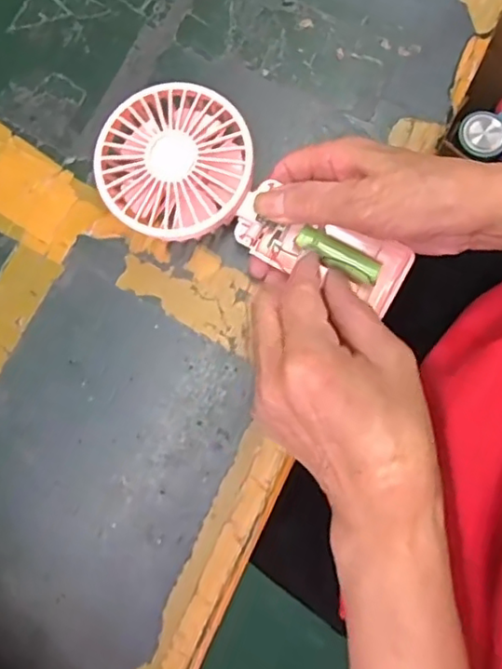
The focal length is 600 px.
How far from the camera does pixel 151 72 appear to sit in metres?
0.362

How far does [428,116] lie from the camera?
361 mm

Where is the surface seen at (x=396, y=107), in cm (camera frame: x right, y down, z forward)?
(9.3, -14.5, 36.3)

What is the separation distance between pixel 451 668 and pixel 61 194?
307 millimetres

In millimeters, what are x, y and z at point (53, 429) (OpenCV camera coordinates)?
(-112, 50, 362)

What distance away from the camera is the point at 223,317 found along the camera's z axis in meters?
0.363

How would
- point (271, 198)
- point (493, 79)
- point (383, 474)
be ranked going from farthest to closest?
point (493, 79) > point (271, 198) > point (383, 474)

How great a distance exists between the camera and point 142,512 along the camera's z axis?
14.19 inches

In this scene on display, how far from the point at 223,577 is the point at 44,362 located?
0.154 meters

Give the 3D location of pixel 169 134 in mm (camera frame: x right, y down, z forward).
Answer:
(-46, -112, 319)

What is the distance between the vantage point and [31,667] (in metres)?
0.360

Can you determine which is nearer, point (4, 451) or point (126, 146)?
point (126, 146)

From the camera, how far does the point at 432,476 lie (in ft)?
0.900

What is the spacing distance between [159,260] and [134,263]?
0.050 feet

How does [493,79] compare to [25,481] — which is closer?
[25,481]

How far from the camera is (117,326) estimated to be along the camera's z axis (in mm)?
362

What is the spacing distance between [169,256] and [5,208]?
4.18 inches

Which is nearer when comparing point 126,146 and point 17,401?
point 126,146

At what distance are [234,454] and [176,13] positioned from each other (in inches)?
10.95

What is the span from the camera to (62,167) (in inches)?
14.39

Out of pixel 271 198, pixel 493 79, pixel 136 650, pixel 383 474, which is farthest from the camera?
pixel 493 79

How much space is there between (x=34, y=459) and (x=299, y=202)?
0.677 ft

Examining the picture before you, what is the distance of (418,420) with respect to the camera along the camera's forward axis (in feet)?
0.901
